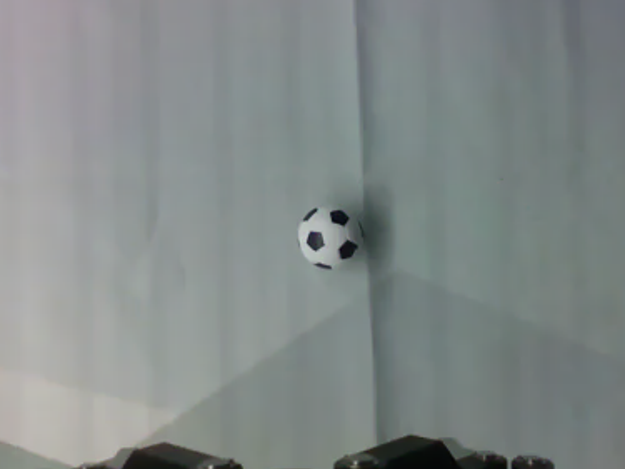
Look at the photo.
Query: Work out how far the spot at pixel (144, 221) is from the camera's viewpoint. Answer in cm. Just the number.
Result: 41.7
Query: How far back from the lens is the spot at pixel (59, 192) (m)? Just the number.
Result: 0.416
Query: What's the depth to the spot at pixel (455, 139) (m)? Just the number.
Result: 0.424
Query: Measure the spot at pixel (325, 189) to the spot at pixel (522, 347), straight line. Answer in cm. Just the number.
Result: 14.2
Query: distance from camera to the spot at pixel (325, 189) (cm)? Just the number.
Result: 42.1
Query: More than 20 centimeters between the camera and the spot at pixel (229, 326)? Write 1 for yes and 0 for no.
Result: 1
